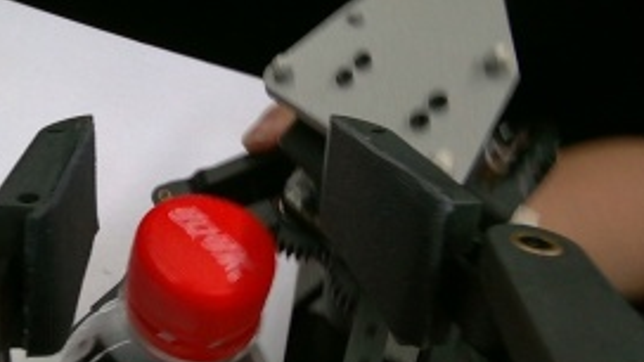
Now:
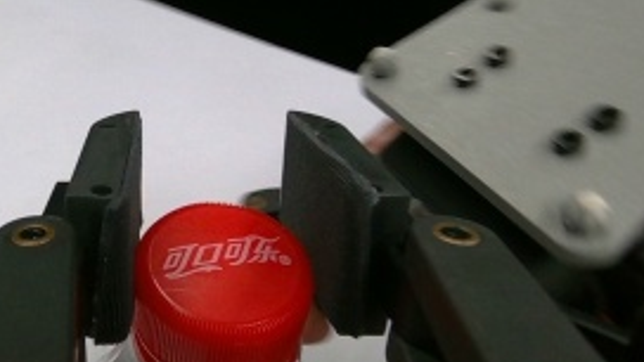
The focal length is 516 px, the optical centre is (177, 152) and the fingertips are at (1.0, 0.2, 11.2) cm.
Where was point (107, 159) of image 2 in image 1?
[44, 165]
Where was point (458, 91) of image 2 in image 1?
[338, 88]
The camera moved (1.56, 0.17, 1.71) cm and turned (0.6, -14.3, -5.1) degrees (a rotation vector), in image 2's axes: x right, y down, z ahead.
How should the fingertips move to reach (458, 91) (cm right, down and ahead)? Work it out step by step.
Match in image 1: (338, 88)
Lens distortion: too large to triangulate
Depth ~ 9.5 cm
Right of the camera = (x - centre x) * depth / focal length = (458 - 177) * 9.5 / 516 = 5.2 cm
Down from the camera = (y - centre y) * depth / focal length = (91 - 152) * 9.5 / 516 = -1.1 cm
From the fingertips = (right, down, depth) - fingertips = (5.2, -1.1, 9.5) - (1.0, 0.2, 11.2) = (4.2, -1.3, -1.7) cm
Between the fingers? maybe
